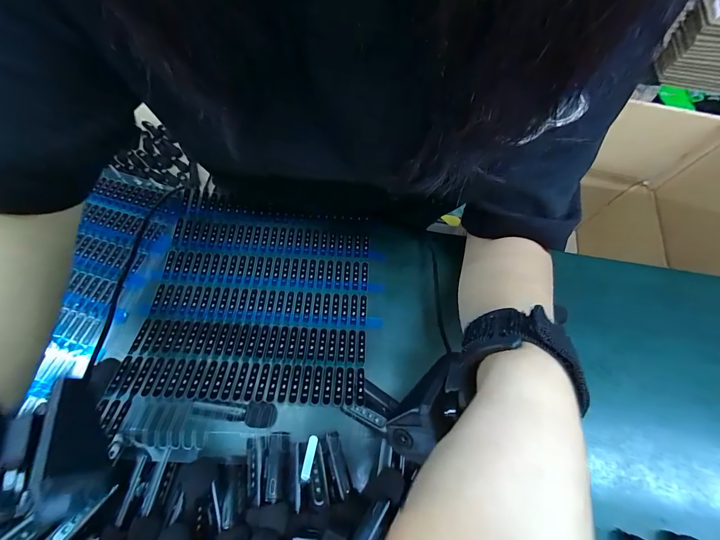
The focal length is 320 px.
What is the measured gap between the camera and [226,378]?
263mm

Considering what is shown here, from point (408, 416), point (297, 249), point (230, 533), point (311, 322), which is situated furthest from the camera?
point (297, 249)

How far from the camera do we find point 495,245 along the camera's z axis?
26.5cm

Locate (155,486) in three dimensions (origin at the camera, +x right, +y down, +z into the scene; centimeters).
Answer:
(-15.0, 15.8, 23.3)

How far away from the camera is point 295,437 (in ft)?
0.811

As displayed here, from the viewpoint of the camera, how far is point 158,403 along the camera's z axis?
0.248m

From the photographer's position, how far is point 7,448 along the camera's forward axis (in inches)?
5.86

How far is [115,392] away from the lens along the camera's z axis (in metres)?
0.251

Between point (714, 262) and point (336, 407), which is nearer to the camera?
point (336, 407)

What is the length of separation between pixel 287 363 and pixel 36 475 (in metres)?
0.156

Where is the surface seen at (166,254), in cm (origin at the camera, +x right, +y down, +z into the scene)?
(-19.8, -1.6, 32.4)

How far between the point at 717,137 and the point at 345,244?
71.6cm

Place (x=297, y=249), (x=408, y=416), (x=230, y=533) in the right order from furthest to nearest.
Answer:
(x=297, y=249) → (x=230, y=533) → (x=408, y=416)

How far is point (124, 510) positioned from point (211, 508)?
0.061 metres

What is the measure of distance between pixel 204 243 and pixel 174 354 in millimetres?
115

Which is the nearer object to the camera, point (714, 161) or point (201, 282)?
point (201, 282)

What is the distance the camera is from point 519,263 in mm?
249

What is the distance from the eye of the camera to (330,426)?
0.824 feet

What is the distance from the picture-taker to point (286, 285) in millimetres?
318

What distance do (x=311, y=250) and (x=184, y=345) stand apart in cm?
14.6

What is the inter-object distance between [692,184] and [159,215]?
0.864 m

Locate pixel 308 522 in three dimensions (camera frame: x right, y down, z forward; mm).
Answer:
(-37, 178, 224)

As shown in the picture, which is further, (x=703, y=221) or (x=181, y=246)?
(x=703, y=221)
